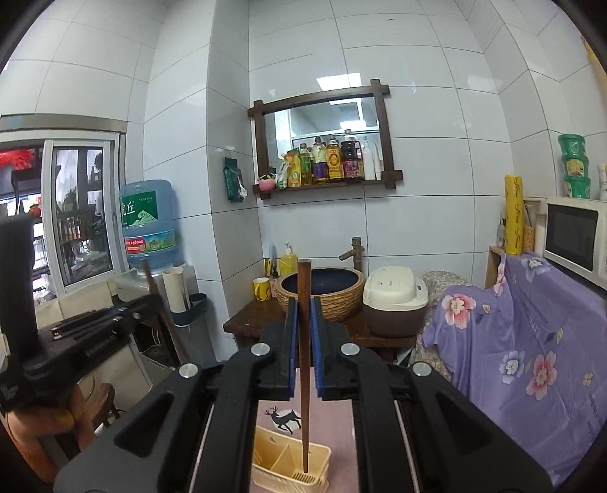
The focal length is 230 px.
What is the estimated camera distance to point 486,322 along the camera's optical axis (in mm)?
605

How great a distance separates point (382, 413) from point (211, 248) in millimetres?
1011

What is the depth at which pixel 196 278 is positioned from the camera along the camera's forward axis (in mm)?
1032

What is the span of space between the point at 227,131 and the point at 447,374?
1411mm

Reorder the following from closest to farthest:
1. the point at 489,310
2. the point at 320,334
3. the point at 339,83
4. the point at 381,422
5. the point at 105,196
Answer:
the point at 381,422, the point at 320,334, the point at 489,310, the point at 105,196, the point at 339,83

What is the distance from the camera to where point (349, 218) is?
1172 millimetres

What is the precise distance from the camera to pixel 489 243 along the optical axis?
95.7cm

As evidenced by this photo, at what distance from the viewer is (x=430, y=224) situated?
1.05 metres

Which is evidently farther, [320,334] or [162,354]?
[162,354]

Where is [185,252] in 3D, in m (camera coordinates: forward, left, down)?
(1.021, 0.564, 0.035)

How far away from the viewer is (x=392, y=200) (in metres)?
1.09

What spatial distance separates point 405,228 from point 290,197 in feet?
2.05

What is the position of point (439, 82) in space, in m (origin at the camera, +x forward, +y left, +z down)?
(0.858, -0.730, -0.874)

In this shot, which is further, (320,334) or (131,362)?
(131,362)

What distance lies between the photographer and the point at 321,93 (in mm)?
1021

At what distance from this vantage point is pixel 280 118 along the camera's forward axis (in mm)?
1179

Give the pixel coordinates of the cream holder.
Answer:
[266,451]

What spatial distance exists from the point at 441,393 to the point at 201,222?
1041mm
